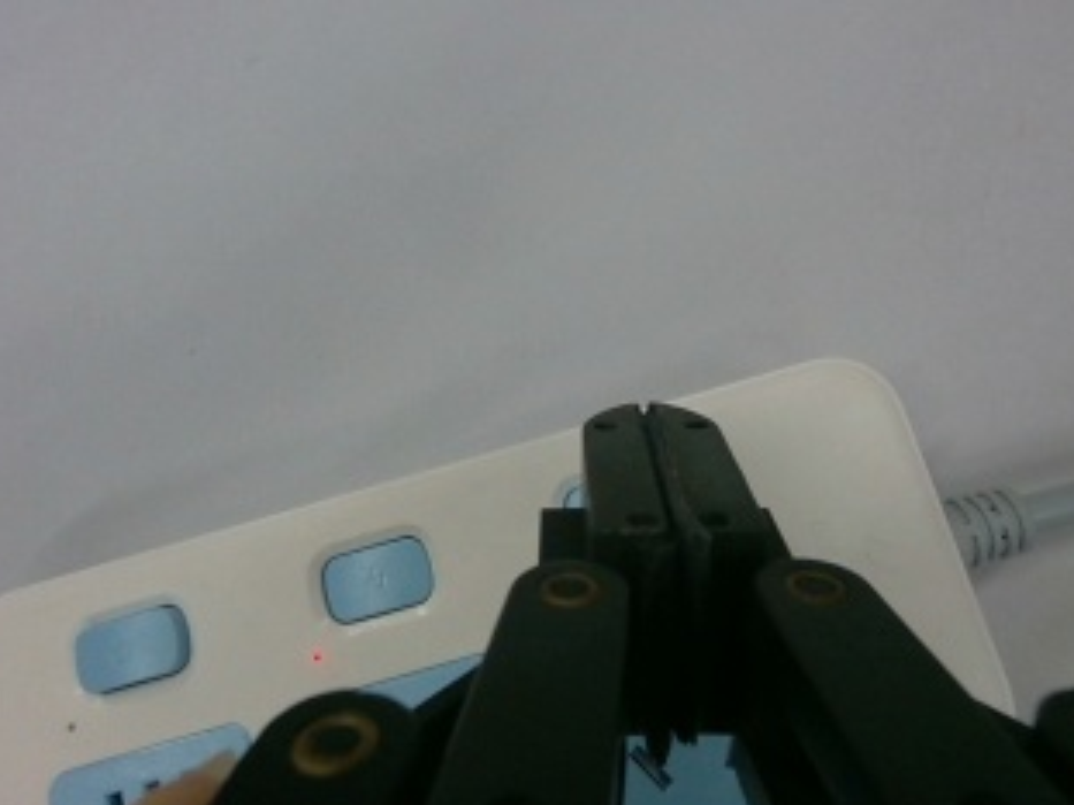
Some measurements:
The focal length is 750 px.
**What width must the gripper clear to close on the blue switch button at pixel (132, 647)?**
Approximately 11 millimeters

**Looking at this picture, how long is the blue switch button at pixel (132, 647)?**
Approximately 19 millimeters

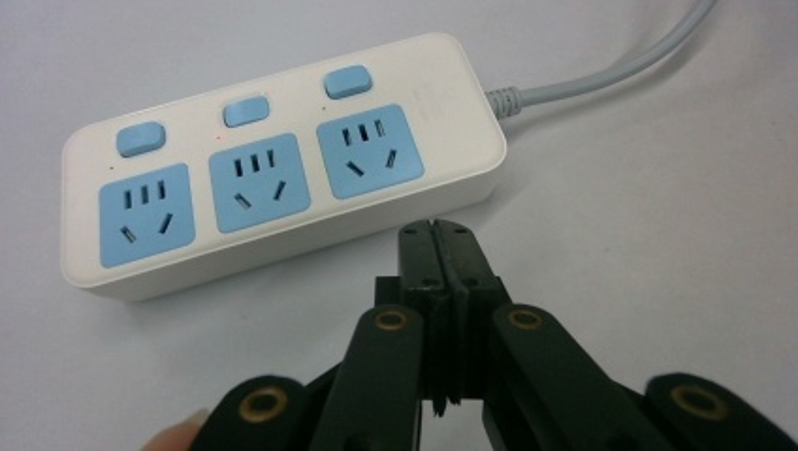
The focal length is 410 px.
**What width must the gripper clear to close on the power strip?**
Approximately 72 millimeters

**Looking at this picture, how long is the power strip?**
Approximately 166 millimeters

